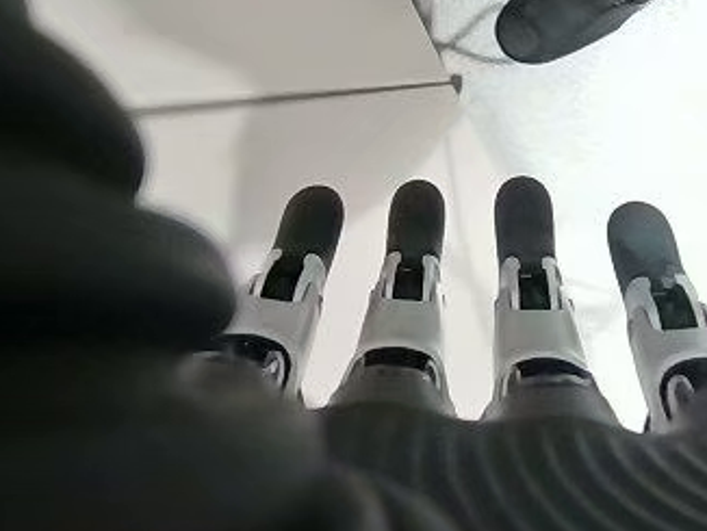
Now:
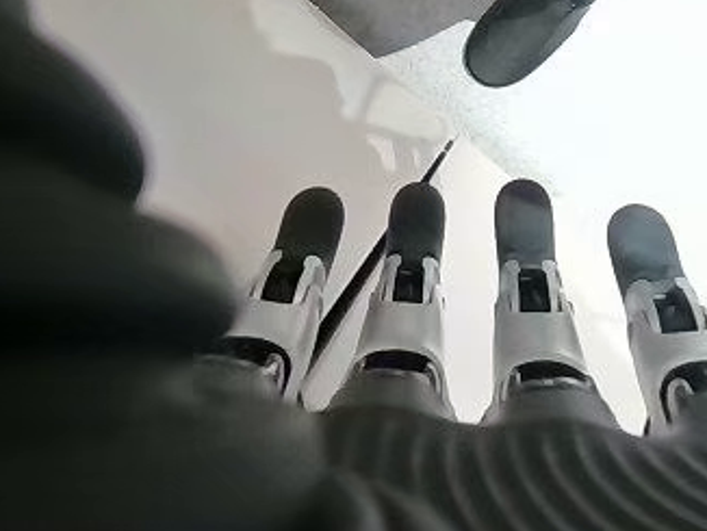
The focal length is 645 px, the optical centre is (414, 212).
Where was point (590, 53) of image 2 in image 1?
[623, 62]
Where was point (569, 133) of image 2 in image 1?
[568, 133]
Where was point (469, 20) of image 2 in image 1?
out of view
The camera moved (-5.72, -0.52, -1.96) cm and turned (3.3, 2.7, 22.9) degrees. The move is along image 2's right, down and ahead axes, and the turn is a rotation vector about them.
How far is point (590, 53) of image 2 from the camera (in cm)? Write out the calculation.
In image 1: (623, 62)
Lens distortion: small
With the camera's turn undone = (623, 62) rotated by (-3.3, -2.7, -22.9) degrees = (523, 40)
Shift in x = 523 - 590 = -67 px
Pixels from centre = 523 - 414 = 109 px
Depth = (focal length * move right - pixels from centre * move ahead) / shift = (645 * (-5.72) - 109 * (-1.96)) / (-67) = (-3689.4 - (-213.64)) / (-67) = -3475.76 / (-67) = 51.9 cm
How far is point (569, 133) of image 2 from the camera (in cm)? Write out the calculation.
In image 1: (568, 133)
Lens distortion: small
With the camera's turn undone = (568, 133) rotated by (-3.3, -2.7, -22.9) degrees = (501, 123)
Shift in x = 501 - 569 = -68 px
Pixels from centre = 501 - 414 = 87 px
Depth = (focal length * move right - pixels from centre * move ahead) / shift = (645 * (-5.72) - 87 * (-1.96)) / (-68) = (-3689.4 - (-170.52)) / (-68) = -3518.88 / (-68) = 51.7 cm
